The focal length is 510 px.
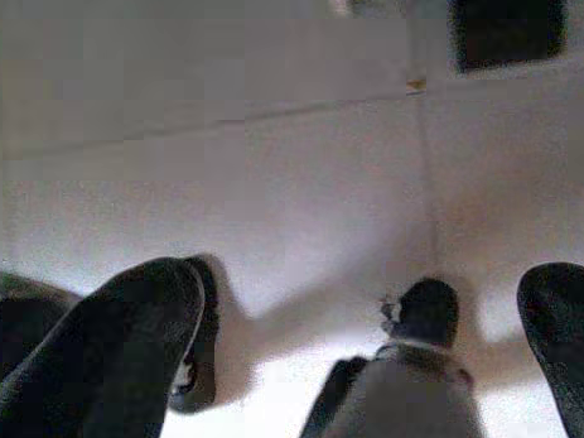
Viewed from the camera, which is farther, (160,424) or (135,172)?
(135,172)

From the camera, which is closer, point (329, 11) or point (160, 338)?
point (160, 338)

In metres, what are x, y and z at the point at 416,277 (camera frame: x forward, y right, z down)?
(0.569, 0.142, 0.066)

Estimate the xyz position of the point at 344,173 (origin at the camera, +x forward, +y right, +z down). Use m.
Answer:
(0.582, 0.061, -0.051)

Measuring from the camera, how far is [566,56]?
1.713 ft

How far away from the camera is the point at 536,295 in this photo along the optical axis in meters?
0.099

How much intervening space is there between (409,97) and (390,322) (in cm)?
25.3

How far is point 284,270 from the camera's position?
601 mm

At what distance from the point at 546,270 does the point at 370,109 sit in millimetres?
475

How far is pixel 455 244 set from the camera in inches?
22.04

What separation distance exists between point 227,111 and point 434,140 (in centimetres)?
24.1

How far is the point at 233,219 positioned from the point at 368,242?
162mm

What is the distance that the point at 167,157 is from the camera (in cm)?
62.7

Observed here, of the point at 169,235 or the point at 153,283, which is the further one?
the point at 169,235

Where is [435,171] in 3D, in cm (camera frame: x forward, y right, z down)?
(56.1, 16.0, -5.3)

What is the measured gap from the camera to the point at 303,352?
598mm

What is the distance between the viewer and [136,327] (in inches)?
3.04

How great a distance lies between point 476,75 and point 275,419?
456 millimetres

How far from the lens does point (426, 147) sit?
0.562 meters

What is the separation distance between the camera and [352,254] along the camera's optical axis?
1.915 feet

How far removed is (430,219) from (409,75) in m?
0.161
